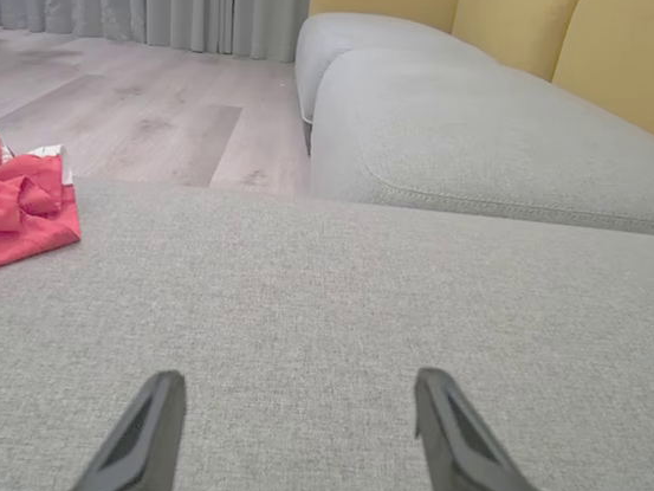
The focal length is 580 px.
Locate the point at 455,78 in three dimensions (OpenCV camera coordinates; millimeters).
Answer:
(237, -303, 1142)

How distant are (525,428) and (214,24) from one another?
373.1 cm

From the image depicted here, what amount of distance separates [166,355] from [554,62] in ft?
5.60

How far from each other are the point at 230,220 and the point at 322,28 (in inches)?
76.09

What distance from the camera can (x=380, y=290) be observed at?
302 millimetres

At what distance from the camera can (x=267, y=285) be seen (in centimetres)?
29.4

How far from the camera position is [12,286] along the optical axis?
0.27 m

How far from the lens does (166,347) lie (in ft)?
0.78

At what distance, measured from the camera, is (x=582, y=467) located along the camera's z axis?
20.4cm

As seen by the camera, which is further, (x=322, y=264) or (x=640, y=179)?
(x=640, y=179)

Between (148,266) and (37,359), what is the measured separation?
0.09 metres

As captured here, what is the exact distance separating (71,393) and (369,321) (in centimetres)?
13.6

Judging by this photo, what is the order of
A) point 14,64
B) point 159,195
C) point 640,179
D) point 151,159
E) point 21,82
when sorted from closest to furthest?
1. point 159,195
2. point 640,179
3. point 151,159
4. point 21,82
5. point 14,64

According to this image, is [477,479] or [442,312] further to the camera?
[442,312]

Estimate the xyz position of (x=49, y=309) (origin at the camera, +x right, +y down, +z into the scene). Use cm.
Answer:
(-12.5, 2.8, 25.2)

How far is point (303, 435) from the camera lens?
201 mm

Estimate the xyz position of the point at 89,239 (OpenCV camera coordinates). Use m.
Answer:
(-0.134, -0.004, 0.324)

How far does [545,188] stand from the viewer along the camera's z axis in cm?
66.5

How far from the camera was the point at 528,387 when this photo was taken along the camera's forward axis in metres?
0.24

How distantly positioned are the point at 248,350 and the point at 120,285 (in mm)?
81

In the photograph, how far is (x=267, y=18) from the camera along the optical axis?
11.864ft

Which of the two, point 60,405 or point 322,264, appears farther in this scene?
point 322,264

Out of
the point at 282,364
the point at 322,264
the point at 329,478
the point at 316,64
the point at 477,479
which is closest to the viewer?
the point at 477,479
